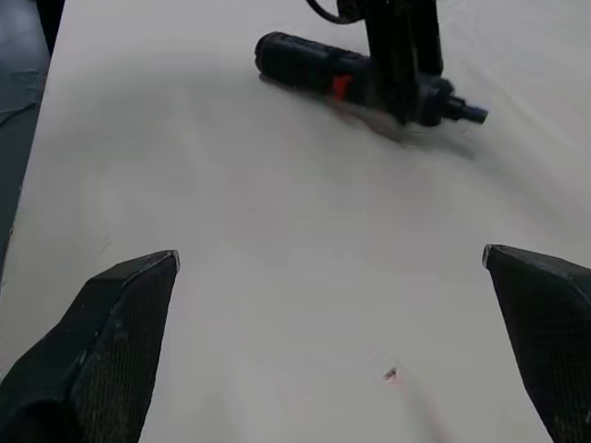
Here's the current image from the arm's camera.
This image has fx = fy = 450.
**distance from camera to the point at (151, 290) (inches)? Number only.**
3.3

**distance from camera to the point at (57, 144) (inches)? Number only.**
11.2

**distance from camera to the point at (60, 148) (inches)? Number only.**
11.1

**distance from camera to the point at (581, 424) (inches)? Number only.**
2.7

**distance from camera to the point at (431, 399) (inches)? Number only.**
7.4

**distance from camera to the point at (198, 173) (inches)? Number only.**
10.8

